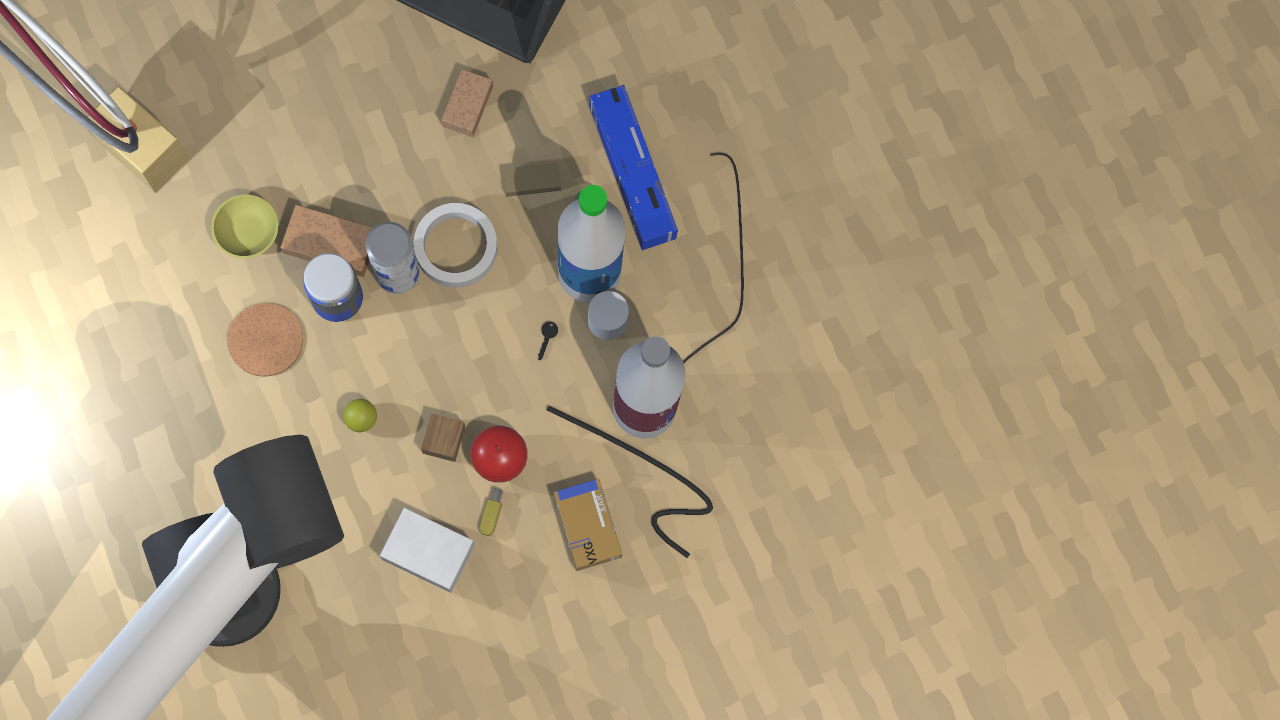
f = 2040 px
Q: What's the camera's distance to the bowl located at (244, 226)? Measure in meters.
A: 2.47
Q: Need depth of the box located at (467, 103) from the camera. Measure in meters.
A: 2.49
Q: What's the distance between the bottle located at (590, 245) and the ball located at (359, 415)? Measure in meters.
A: 0.36
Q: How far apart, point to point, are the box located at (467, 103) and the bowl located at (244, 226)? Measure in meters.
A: 0.31
